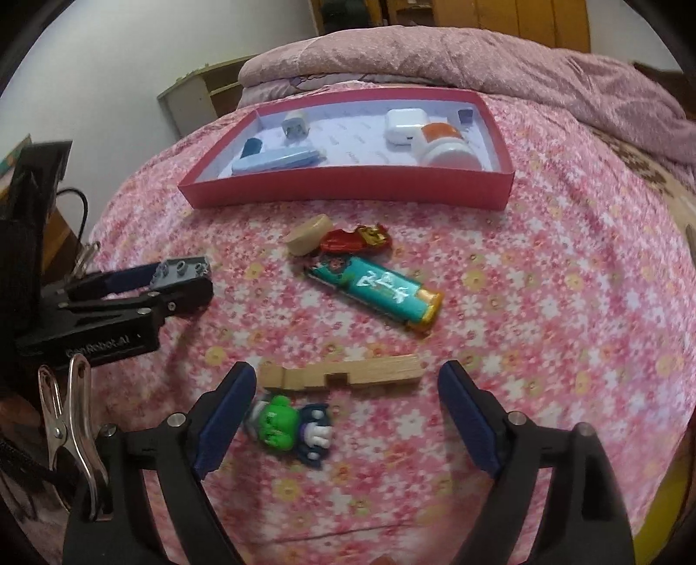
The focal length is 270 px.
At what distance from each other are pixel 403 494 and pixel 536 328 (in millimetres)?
104

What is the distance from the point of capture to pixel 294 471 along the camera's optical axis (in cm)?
10.5

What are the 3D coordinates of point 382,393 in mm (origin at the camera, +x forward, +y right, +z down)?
(118, 16, 47)

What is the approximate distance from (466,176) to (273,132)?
25.3 centimetres

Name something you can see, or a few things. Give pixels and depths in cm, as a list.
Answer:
- toy (289, 424): 10.4 cm
- wood block (348, 372): 11.7 cm

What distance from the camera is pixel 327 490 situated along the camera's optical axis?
0.321 feet

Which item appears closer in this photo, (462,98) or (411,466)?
(411,466)

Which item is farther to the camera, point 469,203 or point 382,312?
point 469,203

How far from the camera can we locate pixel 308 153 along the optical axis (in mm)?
206

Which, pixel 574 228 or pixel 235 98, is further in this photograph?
pixel 235 98

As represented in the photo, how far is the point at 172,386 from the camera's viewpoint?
0.449 ft

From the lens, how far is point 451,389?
0.10 metres

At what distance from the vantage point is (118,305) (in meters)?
0.10

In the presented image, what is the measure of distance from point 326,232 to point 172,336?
128mm

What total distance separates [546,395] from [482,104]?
0.830 feet

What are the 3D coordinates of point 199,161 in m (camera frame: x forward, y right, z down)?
(0.224, -0.155, -0.137)

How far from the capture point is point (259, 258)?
17.4cm

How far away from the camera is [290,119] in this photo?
0.23 m
